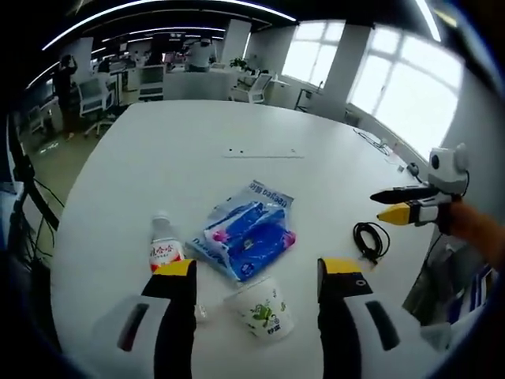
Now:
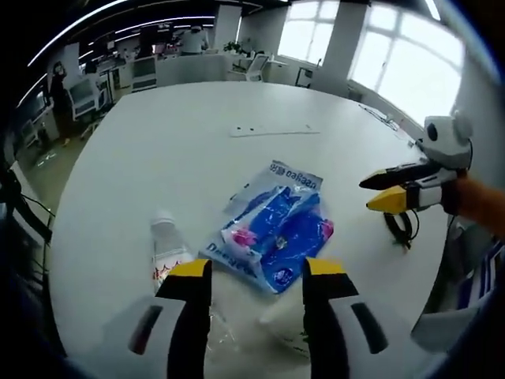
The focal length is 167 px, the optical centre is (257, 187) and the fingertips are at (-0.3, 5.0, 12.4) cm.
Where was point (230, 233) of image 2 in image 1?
[211, 233]
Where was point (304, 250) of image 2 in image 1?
[266, 253]
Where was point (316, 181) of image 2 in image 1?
[287, 200]
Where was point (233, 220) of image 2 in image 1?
[214, 224]
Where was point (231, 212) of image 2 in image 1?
[213, 217]
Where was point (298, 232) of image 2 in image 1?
[264, 238]
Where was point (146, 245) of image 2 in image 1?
[144, 236]
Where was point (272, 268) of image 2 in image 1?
[239, 261]
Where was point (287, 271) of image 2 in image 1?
[250, 265]
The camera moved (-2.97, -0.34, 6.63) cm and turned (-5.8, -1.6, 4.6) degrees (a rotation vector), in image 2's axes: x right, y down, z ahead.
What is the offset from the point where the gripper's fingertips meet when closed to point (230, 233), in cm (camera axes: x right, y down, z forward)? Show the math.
In image 1: (211, 233)
Lens distortion: too large to triangulate
Estimated depth ≈ 19.7 cm
Right of the camera ≈ -3.2 cm
Down from the camera ≈ 5.6 cm
Offset = (right, down, depth) - fingertips = (-3.2, 5.6, 19.7) - (-0.3, 5.0, 12.4) = (-2.9, 0.6, 7.3) cm
If I closed now, would that point be between the fingertips? no
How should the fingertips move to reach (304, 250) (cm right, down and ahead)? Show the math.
In image 1: (266, 253)
Lens distortion: too large to triangulate
Estimated depth ≈ 19.2 cm
Right of the camera ≈ 6.0 cm
Down from the camera ≈ 7.9 cm
Offset = (right, down, depth) - fingertips = (6.0, 7.9, 19.2) - (-0.3, 5.0, 12.4) = (6.3, 2.9, 6.8) cm
If I closed now, would that point be between the fingertips? no
